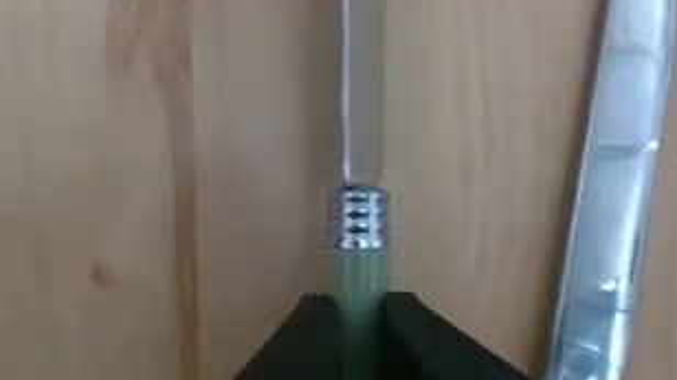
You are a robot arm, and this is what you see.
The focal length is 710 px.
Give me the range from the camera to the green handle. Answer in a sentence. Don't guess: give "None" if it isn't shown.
The green handle is at a depth of 112 millimeters.

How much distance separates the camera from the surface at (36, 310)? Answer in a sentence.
The scene depth at the surface at (36, 310) is 110 millimeters.

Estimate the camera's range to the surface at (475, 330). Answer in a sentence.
In this image, the depth of the surface at (475, 330) is roughly 127 millimeters.

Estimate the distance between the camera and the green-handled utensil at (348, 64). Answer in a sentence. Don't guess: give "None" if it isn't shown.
The distance from the camera to the green-handled utensil at (348, 64) is 122 millimeters.

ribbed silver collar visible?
yes

